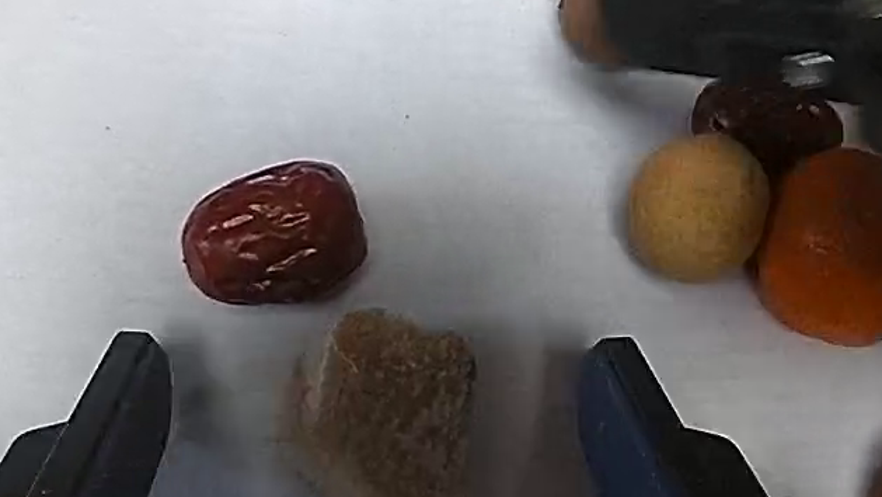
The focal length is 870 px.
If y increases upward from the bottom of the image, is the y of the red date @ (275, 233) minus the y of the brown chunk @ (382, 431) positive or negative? positive
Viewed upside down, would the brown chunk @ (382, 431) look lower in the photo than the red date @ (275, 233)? no
